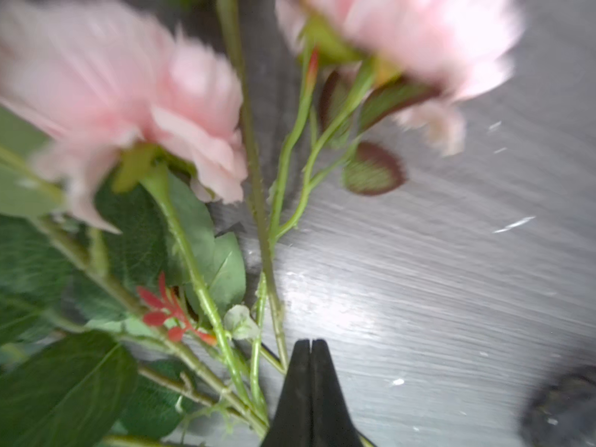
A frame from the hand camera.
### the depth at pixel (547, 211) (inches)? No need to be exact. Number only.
6

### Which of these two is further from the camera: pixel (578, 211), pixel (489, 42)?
pixel (578, 211)

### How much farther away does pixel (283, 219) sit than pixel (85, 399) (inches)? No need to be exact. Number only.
2

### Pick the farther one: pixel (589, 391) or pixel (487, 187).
pixel (589, 391)

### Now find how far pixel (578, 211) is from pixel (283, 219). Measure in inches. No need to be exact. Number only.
7

